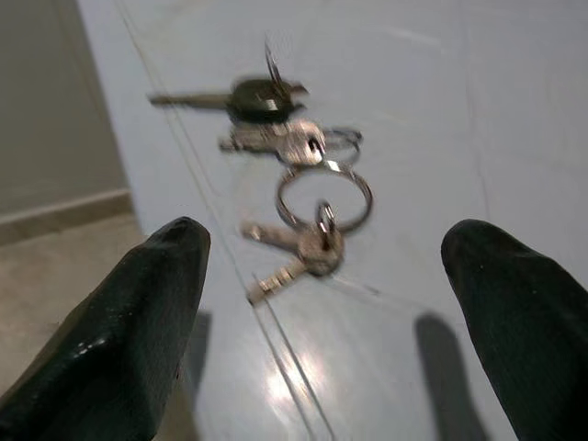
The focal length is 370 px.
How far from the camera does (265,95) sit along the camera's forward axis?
185 mm

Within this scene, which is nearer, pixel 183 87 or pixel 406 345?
pixel 406 345

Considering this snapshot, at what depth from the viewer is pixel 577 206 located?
16.2cm

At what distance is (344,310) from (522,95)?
0.611 feet

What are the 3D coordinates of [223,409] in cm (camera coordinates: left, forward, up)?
(1.9, 10.2, -5.3)

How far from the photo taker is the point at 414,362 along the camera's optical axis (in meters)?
0.115

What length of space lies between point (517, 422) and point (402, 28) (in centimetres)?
27.4

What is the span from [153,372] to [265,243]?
7.7cm

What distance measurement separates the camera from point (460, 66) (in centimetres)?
24.1

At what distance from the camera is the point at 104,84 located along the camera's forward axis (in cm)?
20.4

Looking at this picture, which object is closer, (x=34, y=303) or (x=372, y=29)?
(x=372, y=29)

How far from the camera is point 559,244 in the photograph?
14.7 cm

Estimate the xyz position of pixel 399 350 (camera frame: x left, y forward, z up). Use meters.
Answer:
(-0.034, 0.117, -0.042)

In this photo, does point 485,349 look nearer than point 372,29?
Yes

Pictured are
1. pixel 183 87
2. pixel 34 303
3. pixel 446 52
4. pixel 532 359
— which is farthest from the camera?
pixel 34 303

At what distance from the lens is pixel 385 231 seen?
0.147m

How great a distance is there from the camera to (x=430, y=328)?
0.123 m

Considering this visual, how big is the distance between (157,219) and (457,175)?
13.2 cm

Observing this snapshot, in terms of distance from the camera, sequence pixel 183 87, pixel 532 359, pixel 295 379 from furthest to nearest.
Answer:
pixel 183 87, pixel 295 379, pixel 532 359

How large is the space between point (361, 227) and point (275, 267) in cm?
3.9

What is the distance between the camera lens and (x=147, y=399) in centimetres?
6.5

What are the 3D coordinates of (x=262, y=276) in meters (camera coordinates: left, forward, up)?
(0.011, 0.131, -0.021)

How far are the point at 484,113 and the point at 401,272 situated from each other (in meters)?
0.125
